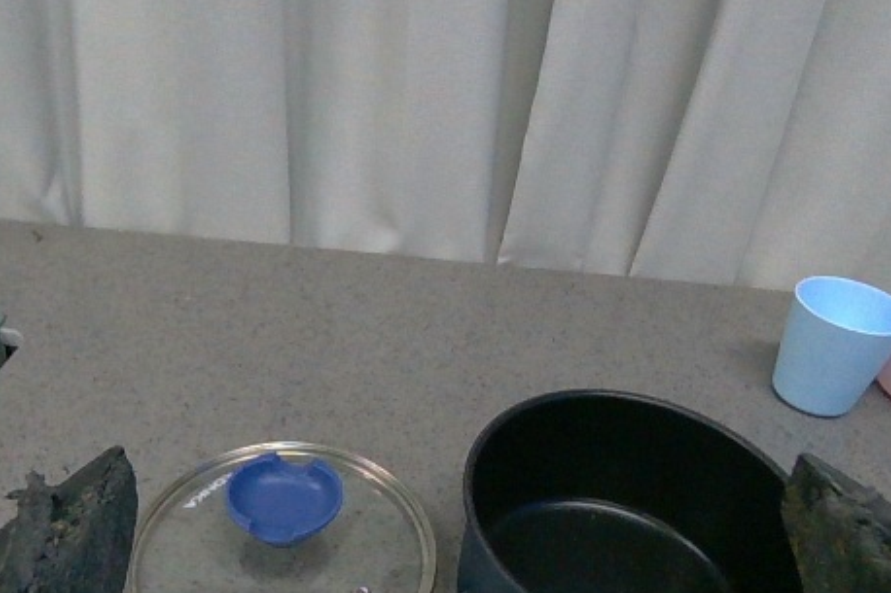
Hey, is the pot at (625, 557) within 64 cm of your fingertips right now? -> yep
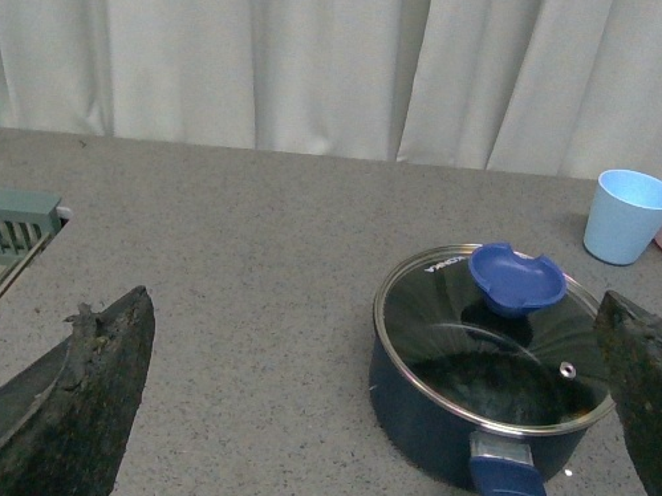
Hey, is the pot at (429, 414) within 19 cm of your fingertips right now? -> nope
